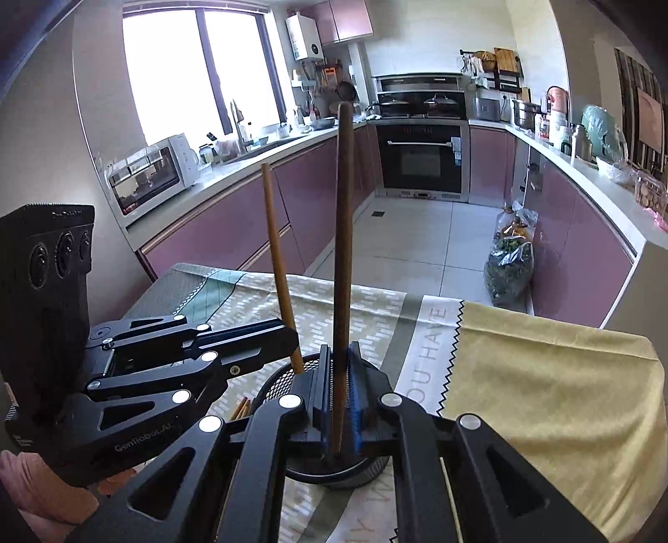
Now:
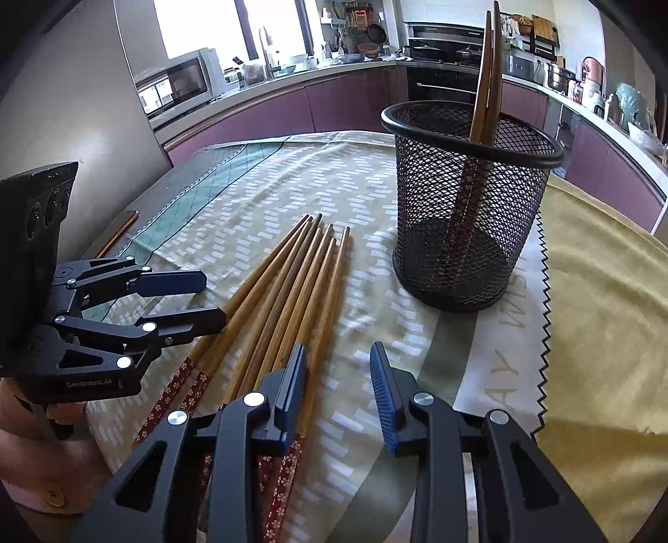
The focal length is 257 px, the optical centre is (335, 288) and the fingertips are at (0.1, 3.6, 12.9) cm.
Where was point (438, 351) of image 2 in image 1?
[319, 513]
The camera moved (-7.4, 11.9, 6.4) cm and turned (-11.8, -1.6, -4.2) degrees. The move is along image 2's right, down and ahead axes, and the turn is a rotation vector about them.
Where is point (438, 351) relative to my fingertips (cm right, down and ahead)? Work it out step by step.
Same point in image 1: (319, 513)
Lens distortion: too large to triangulate
Estimated depth ~ 12.3 cm
Right of the camera ~ 5.3 cm
Down from the camera ~ 3.2 cm
Offset = (right, down, depth) - fingertips = (5.3, 3.2, 12.3) - (0.1, 3.6, 12.9) = (5.2, -0.4, -0.6) cm
If I closed now, would that point be between the fingertips? no
